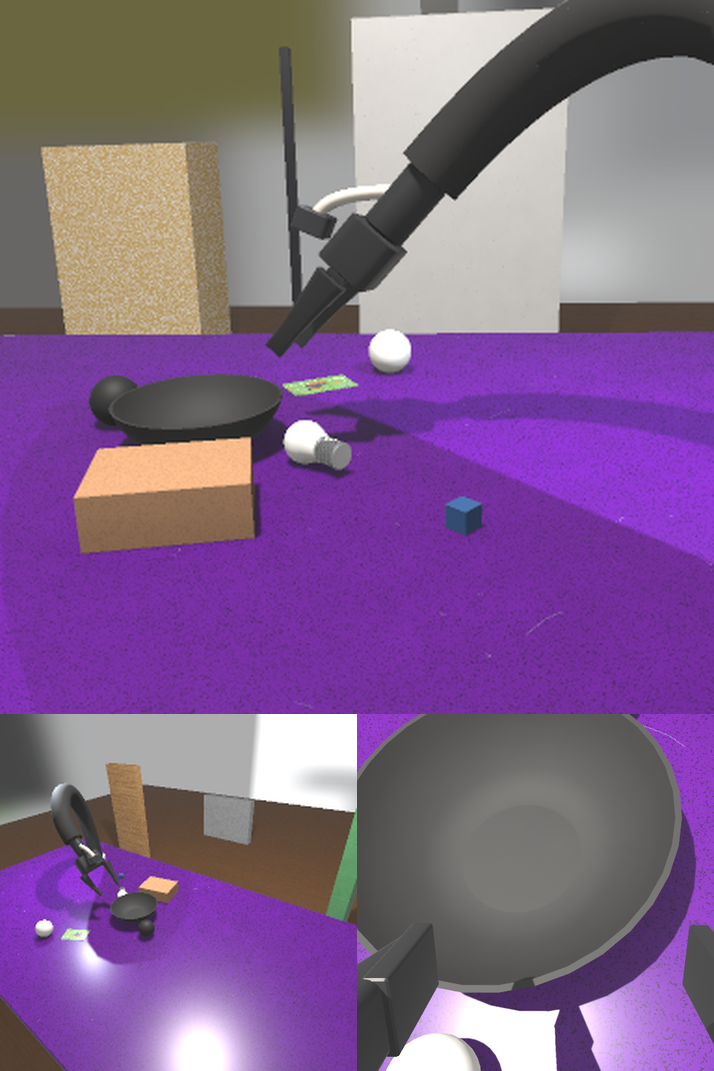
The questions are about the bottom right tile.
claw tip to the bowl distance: 14.1 centimetres
